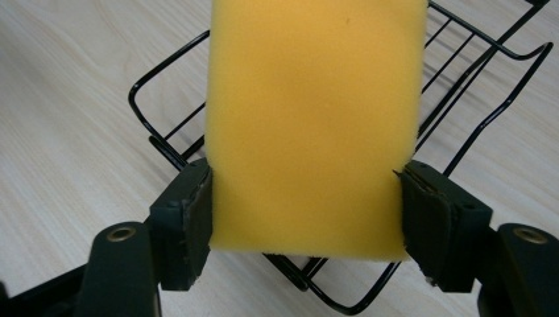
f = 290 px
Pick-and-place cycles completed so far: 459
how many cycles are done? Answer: 459 cycles
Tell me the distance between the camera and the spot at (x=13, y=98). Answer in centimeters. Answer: 20.9 centimetres.
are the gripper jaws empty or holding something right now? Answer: They're closed around something, one jaw on each side of it.
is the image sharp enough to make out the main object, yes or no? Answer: Yes
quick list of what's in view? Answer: yellow sponge, black wire rack, gripper fingers, light wood-look surface
